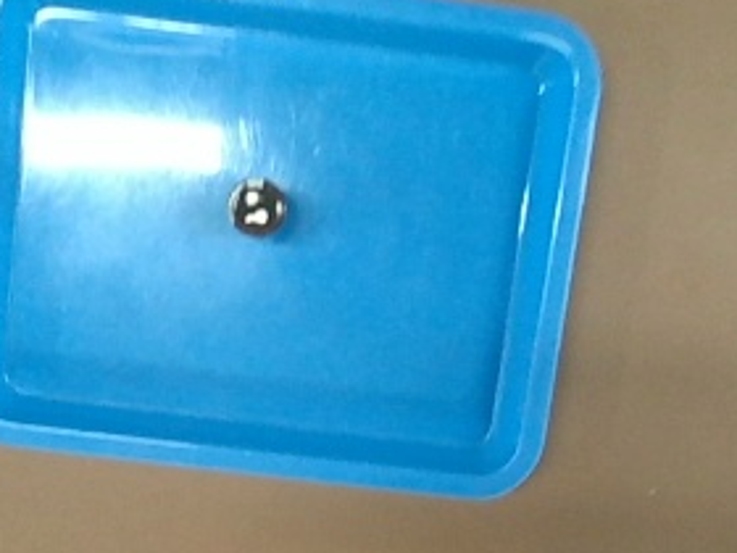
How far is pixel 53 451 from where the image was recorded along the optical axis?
57.6 centimetres

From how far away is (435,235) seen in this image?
0.589 m

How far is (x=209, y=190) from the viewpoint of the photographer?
1.895 ft

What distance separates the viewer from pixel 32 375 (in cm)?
57.3

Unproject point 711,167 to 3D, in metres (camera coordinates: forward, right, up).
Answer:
(0.599, 0.193, 0.060)

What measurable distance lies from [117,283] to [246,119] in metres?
0.116

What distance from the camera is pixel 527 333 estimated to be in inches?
22.70

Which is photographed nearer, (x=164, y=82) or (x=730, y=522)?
(x=164, y=82)

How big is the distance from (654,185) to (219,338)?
261mm

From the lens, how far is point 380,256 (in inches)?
23.09

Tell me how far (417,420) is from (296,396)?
0.236 feet

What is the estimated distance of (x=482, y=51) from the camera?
0.579 m

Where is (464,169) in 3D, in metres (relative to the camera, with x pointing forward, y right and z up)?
(0.589, 0.053, 0.058)

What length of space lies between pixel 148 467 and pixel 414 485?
6.09 inches

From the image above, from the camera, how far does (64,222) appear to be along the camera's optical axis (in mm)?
571

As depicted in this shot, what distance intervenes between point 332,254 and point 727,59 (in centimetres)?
24.4

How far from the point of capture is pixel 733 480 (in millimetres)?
609

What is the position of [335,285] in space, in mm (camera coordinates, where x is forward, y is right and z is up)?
(585, -19, -6)

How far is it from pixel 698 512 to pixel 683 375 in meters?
0.084
